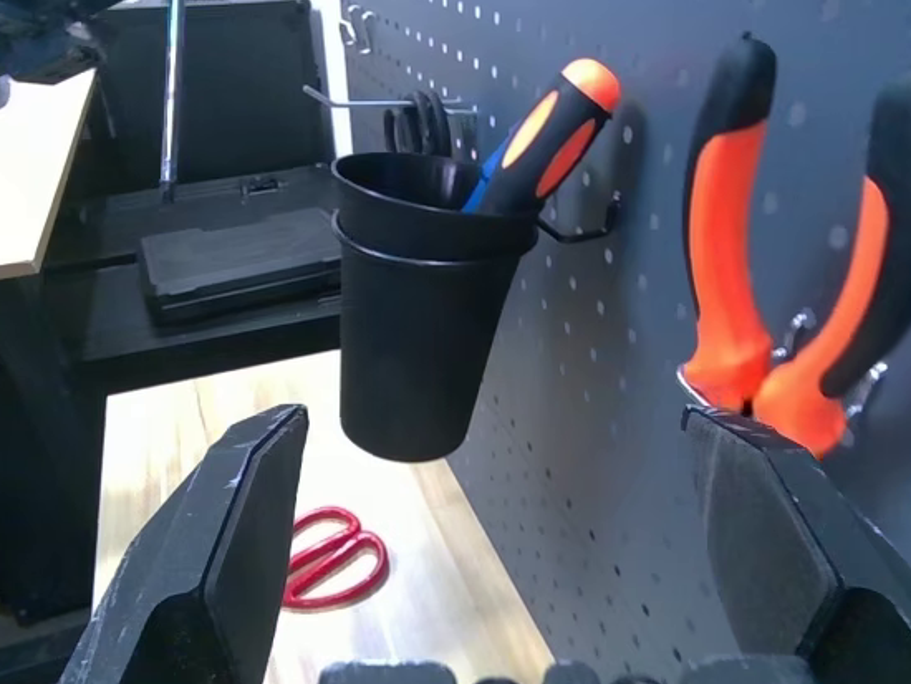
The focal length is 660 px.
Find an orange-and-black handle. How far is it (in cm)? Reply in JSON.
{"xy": [557, 133], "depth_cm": 23.0}
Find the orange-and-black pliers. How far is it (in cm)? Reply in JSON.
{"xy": [910, 196], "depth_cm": 11.5}
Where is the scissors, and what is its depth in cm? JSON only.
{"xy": [322, 560], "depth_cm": 49.5}
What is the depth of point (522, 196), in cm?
24.3
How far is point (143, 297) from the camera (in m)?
1.040
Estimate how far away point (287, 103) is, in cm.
144.3
